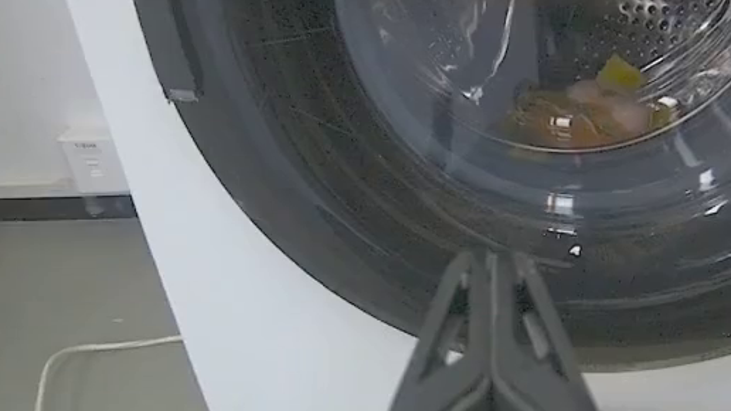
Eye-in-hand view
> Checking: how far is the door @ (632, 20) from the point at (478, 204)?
15.5 centimetres
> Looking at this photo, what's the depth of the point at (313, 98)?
42.0 centimetres
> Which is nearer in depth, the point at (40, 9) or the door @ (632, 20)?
the door @ (632, 20)
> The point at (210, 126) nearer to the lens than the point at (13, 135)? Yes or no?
yes
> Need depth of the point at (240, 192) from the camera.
44.4 centimetres
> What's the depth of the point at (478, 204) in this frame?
46.1 centimetres
